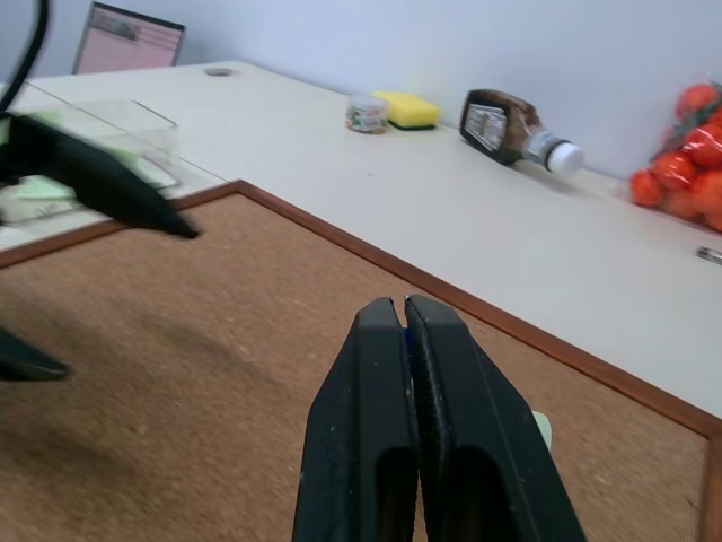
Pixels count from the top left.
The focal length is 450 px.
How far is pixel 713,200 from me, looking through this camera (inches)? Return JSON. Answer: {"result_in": 18.5}
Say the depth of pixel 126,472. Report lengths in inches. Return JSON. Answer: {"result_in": 6.8}
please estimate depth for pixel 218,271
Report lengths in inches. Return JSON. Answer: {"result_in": 11.4}
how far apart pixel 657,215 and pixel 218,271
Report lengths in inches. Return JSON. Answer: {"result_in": 19.4}
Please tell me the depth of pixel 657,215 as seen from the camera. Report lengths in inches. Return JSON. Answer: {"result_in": 19.8}
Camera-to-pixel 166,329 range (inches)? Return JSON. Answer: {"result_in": 9.5}
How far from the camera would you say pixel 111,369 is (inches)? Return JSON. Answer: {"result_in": 8.4}
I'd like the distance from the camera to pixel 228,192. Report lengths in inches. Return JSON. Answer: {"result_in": 15.4}
